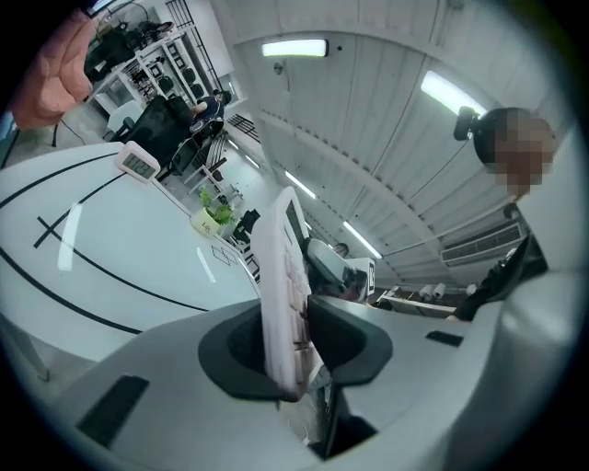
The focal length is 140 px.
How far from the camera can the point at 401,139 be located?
1282 millimetres

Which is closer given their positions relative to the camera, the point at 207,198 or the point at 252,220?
the point at 207,198

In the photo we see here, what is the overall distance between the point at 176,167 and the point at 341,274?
4.927 feet

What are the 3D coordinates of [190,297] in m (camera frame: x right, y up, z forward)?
(-0.219, -0.143, 0.244)

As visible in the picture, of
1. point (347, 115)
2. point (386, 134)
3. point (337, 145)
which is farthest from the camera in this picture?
point (337, 145)

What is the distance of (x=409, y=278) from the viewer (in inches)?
123.95

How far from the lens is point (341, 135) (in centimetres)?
199.2

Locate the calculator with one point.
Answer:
(281,293)

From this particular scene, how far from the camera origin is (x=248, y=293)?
19.92 inches

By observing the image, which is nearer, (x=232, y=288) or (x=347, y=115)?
(x=232, y=288)

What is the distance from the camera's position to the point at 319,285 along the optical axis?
18.8 cm

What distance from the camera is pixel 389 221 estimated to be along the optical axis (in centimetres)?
254.2

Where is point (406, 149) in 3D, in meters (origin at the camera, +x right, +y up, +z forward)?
(1.463, 1.059, 1.331)

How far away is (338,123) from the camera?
1854 millimetres

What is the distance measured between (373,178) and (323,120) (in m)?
1.338

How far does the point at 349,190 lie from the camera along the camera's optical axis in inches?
116.56

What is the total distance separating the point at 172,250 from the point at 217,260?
0.680 ft

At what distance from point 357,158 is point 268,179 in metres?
3.181
